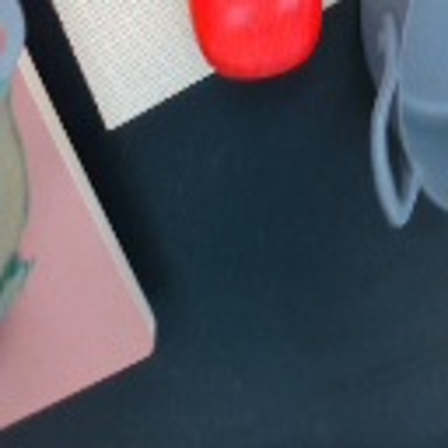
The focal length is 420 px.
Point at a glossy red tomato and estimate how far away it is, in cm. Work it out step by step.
Location: (243, 40)
Opposite edges: (197, 40), (316, 40)
Size in the image = 316 - 197 = 119 px
True size: about 4.9 cm
Depth = focal length * true size / size in the image = 420 * 4.9 / 119 = 17.3 cm
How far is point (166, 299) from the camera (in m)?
0.265
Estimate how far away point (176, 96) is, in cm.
21.4
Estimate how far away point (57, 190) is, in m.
0.200
